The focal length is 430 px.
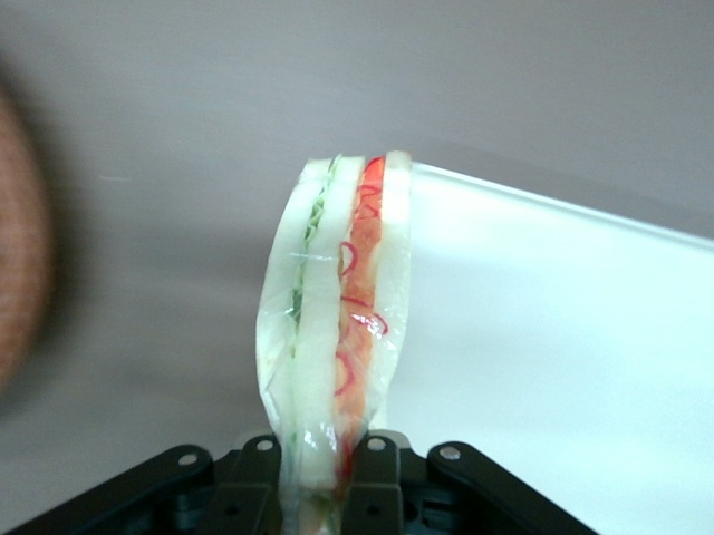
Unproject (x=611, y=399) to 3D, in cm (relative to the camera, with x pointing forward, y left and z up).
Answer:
(33.0, -19.3, -9.7)

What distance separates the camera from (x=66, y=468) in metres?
0.305

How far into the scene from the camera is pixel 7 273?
0.223m

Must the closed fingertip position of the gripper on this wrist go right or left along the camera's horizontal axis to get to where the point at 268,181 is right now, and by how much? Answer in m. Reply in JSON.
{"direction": "left", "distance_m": 0.047}

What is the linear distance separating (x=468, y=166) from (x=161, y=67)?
0.657ft

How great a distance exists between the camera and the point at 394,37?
0.875 feet

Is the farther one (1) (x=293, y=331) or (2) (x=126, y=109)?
(2) (x=126, y=109)

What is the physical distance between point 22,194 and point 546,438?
37.4cm

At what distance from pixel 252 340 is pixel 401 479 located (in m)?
0.208

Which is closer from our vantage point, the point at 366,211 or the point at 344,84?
the point at 366,211

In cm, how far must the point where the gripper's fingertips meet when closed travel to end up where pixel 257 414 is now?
16.6

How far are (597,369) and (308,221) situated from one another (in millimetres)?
274

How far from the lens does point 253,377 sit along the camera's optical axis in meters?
0.303

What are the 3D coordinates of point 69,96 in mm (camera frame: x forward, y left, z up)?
(257, 173, 106)

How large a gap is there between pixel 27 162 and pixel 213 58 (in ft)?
0.383

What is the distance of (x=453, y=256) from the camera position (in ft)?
0.975

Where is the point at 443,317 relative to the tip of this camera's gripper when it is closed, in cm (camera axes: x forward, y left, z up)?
(14.2, -7.1, 2.2)

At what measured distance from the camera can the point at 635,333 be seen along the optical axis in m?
0.321

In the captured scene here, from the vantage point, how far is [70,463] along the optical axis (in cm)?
30.4

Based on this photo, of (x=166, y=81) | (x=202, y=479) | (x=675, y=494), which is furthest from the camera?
(x=675, y=494)

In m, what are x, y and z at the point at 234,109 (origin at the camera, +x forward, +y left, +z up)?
(0.267, 0.078, 0.101)

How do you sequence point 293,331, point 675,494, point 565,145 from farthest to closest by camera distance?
point 675,494 > point 565,145 > point 293,331

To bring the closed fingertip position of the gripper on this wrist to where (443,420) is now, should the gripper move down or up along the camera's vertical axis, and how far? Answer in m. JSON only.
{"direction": "down", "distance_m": 0.058}

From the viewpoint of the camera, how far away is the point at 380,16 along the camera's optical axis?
10.38 inches

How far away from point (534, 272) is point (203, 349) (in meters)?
0.237

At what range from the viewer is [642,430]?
1.110ft

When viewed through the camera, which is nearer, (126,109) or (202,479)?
(202,479)
